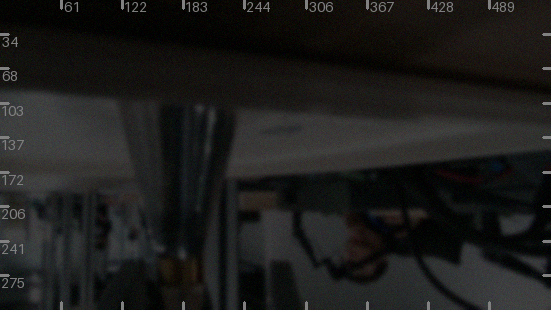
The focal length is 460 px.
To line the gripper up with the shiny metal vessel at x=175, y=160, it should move 0.005 m to the left and 0.057 m up.
